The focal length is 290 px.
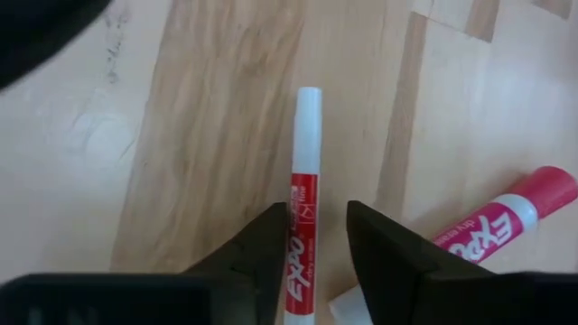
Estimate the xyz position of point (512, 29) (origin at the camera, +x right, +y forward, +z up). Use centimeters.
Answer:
(7.7, 10.1, 4.7)

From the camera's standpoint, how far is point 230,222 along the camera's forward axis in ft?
0.291

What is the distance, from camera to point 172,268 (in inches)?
3.38

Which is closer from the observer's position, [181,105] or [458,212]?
[181,105]

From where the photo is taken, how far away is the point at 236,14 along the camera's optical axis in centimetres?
8.3

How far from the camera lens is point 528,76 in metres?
0.103

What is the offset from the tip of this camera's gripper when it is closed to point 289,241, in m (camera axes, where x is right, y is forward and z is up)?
(-0.011, -0.024, -0.003)

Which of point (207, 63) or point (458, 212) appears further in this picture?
point (458, 212)

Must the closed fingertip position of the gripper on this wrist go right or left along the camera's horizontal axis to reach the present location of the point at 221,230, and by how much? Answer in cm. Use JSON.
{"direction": "left", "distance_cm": 3.1}

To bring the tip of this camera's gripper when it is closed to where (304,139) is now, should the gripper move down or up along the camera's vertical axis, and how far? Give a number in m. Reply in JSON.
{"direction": "up", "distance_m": 0.027}

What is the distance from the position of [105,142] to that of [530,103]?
141mm

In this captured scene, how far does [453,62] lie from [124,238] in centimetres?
11.6

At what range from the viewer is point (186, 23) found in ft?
0.263

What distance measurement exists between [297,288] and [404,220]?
4.4 centimetres

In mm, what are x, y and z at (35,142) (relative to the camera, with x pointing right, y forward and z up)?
(-66, 75, 6)

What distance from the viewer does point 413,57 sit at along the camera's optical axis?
94 millimetres

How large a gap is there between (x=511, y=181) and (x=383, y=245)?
0.226 feet

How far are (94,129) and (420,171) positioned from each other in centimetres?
10.0

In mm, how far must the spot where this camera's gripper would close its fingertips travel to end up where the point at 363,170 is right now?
26

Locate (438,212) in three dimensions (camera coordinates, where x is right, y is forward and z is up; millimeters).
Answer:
(52, 103, -17)

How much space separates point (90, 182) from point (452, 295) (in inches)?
3.47

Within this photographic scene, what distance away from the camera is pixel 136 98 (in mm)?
79

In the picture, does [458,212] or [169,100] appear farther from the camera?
[458,212]

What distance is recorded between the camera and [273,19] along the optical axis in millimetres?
85

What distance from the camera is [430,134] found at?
0.098 metres
